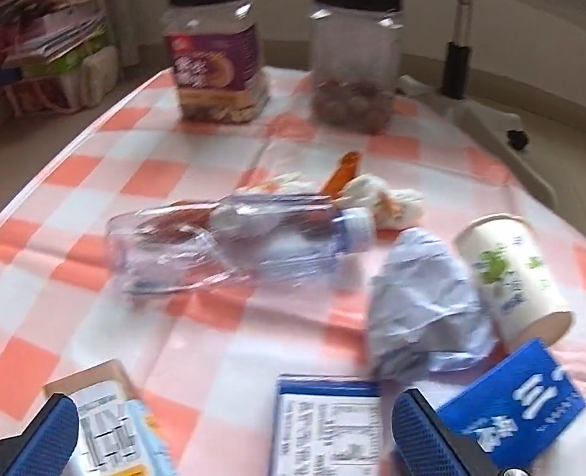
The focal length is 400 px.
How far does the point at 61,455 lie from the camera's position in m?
0.080

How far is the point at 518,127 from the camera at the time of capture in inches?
35.05

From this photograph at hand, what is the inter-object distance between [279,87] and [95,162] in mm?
253

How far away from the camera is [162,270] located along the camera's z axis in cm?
27.3

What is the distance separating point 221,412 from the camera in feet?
0.691

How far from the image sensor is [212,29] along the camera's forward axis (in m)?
0.356

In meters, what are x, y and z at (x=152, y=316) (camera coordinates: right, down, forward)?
(-0.096, 0.053, 0.257)

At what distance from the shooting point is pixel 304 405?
19.7cm

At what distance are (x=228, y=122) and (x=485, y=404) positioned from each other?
38.3 cm

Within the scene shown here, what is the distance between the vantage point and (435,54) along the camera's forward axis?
1.130 meters

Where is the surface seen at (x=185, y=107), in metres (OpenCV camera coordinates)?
(-0.121, -0.155, 0.437)

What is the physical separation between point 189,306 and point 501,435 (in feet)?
0.697

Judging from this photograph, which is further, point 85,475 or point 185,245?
point 185,245

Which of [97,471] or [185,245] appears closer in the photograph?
[97,471]

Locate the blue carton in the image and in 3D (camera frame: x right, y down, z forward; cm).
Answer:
[323,467], at (1.8, 11.2, 17.3)

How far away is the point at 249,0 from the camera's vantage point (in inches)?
14.14

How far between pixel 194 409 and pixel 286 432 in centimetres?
6.0

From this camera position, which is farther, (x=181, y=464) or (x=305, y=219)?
(x=305, y=219)
